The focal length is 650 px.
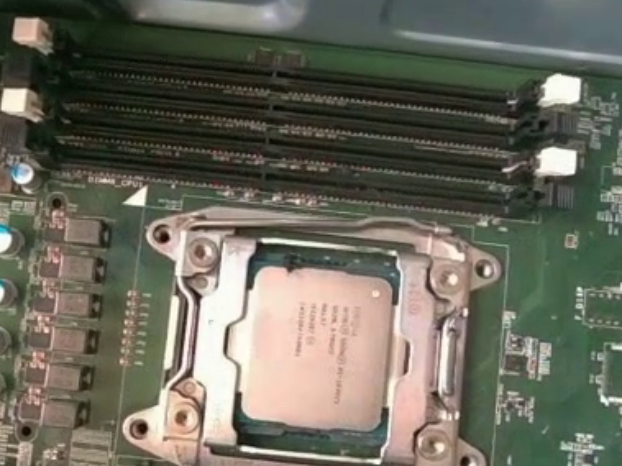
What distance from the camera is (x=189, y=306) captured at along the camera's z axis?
183 millimetres

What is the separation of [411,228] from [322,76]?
0.174 ft

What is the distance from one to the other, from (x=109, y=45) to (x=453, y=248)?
0.12 meters

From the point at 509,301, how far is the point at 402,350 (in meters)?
0.04

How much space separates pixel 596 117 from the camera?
21.0cm

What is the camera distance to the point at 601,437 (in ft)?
0.63

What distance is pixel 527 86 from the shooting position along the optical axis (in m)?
0.20

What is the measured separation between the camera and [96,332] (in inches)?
7.23

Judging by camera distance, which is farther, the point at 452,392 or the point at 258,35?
the point at 258,35

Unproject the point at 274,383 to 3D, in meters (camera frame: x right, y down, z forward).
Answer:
(-0.010, 0.042, 0.179)

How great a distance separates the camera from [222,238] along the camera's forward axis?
186 millimetres

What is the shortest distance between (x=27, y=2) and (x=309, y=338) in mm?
132

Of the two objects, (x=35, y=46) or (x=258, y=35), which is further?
(x=258, y=35)

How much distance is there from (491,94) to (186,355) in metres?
0.12

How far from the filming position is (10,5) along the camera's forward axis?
0.20 meters

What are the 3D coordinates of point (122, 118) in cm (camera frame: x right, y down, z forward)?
(-5.7, -3.4, 19.4)

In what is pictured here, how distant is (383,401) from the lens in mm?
182

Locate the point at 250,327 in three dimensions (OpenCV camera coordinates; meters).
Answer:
(-0.017, 0.027, 0.182)

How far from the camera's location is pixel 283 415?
0.582 ft

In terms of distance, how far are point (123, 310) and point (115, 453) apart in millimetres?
41
